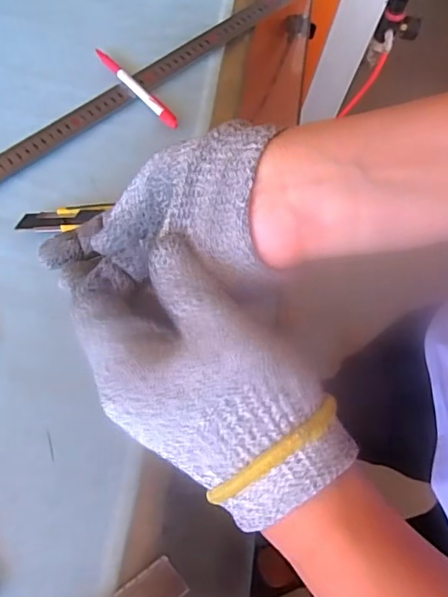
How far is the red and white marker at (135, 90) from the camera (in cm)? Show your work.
Edge pixels: (95, 49), (177, 126)
Real span across the view ≈ 12.1 cm
Span in pixels = √((177 − 95)² + (126 − 49)²) = 112 px
Focal length ≈ 510 px
Depth = focal length × real span ÷ span in pixels = 510 × 12.1 ÷ 112 = 55.1 cm
